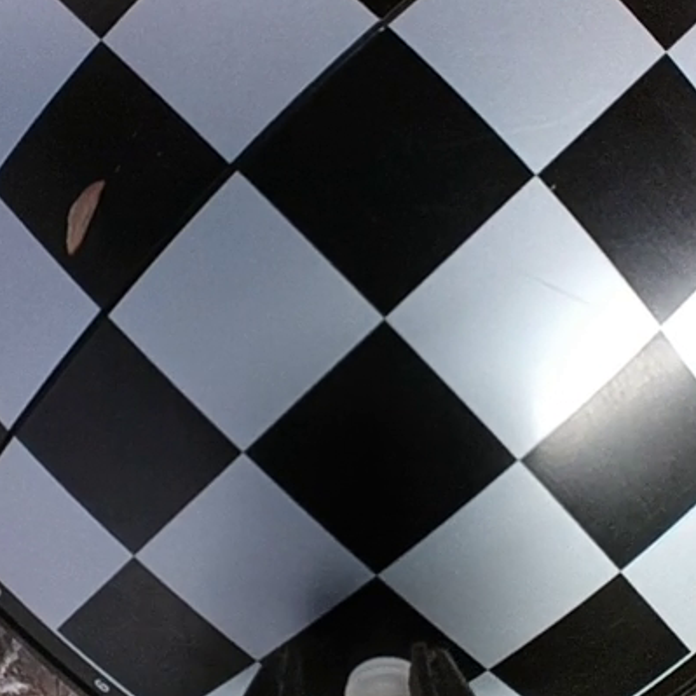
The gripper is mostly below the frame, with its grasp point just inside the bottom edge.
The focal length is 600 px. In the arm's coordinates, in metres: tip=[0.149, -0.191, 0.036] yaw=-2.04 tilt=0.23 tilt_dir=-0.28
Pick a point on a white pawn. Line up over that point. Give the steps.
White pawn: pixel (379, 681)
Spot straight below the gripper: (359, 641)
Error right in the image ~ 0.004 m
Error up in the image ~ -0.005 m
Image right, in the arm's axes = (cos(yaw), sin(yaw)) = (cos(-2.04), sin(-2.04)) = (-0.452, -0.892)
Image up, in the arm's axes = (-sin(yaw), cos(yaw)) = (0.892, -0.452)
Move = error right * image right + error up * image up = 0.004 * (-0.452, -0.892) + (-0.005) * (0.892, -0.452) = (-0.006, -0.001) m
Target = tip + move = (0.149, -0.191) + (-0.006, -0.001) = (0.143, -0.192) m
Distance to move = sqrt((-0.006)**2 + (-0.001)**2) = 0.006 m
Lined up to begin with (within 0.02 m)? 0.006 < 0.02, so yes
